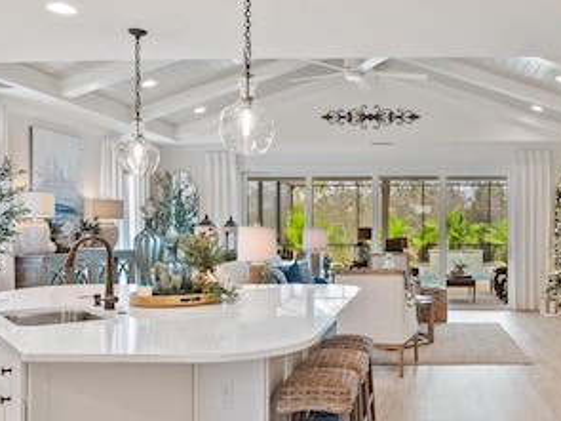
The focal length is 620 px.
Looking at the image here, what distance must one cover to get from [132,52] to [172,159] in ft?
19.5

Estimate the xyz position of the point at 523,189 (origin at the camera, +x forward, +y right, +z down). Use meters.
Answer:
(9.33, 3.87, -0.34)

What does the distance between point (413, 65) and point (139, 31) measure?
15.7 feet

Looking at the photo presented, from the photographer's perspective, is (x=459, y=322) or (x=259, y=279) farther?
(x=459, y=322)

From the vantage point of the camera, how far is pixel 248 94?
3653 millimetres

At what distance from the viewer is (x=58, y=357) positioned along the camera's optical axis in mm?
2379

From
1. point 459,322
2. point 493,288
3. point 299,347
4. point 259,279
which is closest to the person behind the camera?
point 299,347

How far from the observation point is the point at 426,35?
168 inches

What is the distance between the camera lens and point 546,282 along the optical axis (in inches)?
356

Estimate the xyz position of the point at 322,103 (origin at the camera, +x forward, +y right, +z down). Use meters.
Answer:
(9.48, 0.67, -1.62)

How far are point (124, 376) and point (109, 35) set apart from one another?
2.87m

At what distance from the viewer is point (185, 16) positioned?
4.18 m

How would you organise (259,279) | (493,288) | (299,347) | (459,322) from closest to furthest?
(299,347), (259,279), (459,322), (493,288)

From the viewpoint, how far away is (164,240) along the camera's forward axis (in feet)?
30.9

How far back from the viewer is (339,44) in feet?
15.1

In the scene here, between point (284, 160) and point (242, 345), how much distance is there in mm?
8621

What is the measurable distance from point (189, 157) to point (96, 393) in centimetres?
856

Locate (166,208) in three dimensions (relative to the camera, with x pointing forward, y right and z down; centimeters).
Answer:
(1010, -169, -2)

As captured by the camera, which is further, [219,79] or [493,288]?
[493,288]

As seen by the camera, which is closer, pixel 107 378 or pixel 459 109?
pixel 107 378

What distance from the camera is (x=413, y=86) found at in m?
8.99

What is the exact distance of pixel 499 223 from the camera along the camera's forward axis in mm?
10043

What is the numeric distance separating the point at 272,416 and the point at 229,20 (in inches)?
101
